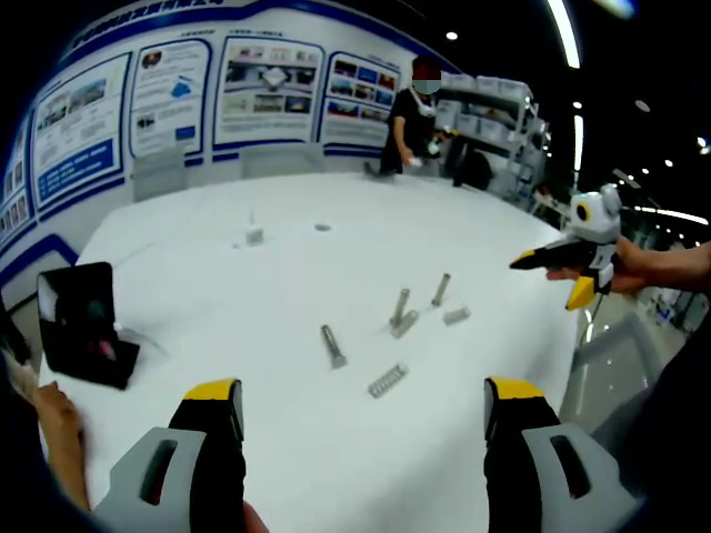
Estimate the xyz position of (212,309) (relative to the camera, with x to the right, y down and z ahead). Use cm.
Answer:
(-20.8, 5.3, 28.5)

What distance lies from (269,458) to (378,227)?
0.55 metres

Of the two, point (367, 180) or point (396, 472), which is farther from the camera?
point (367, 180)

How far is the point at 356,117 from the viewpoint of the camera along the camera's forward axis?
211.3 cm

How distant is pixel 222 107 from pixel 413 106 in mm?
1473

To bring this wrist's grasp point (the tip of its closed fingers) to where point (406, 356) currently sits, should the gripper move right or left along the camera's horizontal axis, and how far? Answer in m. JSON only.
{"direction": "right", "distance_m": 0.055}

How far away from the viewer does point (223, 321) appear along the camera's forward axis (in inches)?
10.78

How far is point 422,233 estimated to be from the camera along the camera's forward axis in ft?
2.02

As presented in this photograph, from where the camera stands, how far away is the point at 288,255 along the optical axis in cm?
42.6

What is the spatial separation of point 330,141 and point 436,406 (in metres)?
2.44

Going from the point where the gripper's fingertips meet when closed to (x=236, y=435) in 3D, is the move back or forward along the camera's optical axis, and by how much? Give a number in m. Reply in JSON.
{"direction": "back", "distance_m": 0.053}

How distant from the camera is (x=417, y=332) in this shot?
31.7cm

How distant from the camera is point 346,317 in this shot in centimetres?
32.2

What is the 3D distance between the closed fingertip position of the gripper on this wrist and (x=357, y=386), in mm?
137

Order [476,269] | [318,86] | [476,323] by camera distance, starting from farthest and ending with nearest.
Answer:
[318,86] > [476,269] > [476,323]

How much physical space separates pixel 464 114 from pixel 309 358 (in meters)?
2.87

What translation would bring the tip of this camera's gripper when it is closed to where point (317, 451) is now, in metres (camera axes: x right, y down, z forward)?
(-0.042, 0.106, 0.053)

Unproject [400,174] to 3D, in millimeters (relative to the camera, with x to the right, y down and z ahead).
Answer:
(264, -625, 1410)

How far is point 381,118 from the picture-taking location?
7.520ft

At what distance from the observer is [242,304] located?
306 millimetres

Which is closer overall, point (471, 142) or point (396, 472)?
point (396, 472)

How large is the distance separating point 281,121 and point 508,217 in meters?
1.94

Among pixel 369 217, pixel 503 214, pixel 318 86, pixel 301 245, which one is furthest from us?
pixel 318 86

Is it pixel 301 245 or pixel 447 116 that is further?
pixel 447 116

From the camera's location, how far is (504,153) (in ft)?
6.49

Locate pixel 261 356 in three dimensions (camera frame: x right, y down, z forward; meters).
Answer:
(-0.113, 0.098, 0.245)

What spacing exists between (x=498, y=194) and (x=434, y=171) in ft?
3.17
